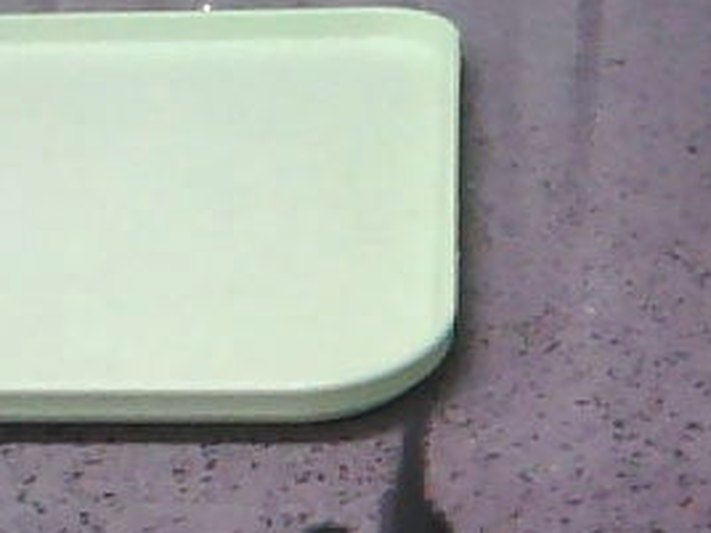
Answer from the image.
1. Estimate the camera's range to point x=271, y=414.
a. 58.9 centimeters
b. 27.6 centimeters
b.
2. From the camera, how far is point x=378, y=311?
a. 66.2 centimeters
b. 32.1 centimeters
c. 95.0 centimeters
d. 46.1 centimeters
b.
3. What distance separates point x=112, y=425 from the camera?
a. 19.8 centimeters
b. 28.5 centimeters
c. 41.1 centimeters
b.
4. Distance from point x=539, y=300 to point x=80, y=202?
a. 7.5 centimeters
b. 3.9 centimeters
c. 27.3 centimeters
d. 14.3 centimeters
d.
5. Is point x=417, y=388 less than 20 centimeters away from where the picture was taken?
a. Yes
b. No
b.
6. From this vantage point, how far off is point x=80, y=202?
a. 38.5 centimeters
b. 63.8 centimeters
a.
